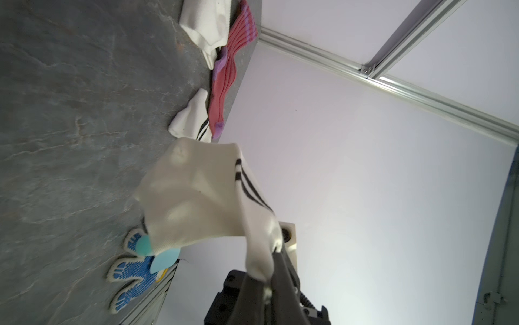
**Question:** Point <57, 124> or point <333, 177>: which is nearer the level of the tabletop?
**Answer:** point <57, 124>

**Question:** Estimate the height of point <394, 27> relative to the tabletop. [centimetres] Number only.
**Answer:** 33.5

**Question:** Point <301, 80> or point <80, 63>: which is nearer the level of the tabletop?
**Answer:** point <80, 63>

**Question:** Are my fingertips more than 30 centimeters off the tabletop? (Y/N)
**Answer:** N.

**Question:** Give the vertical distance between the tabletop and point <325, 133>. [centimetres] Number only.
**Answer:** 29.5

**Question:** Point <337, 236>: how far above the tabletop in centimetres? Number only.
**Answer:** 43.1

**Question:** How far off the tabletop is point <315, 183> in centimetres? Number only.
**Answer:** 31.4

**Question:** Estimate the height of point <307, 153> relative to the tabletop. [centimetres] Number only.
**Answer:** 25.9

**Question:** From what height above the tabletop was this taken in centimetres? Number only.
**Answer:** 14.2

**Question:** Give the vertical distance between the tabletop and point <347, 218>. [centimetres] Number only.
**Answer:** 44.5

